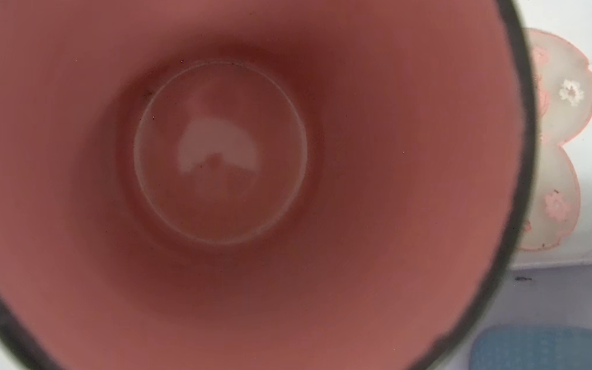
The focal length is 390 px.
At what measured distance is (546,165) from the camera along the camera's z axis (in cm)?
24.7

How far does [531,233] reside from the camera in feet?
0.80

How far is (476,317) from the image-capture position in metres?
0.06

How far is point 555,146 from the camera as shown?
0.814ft

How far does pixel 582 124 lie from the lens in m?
0.25

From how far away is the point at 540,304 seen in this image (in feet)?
0.79

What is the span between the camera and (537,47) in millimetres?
249

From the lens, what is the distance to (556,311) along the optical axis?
0.796 feet
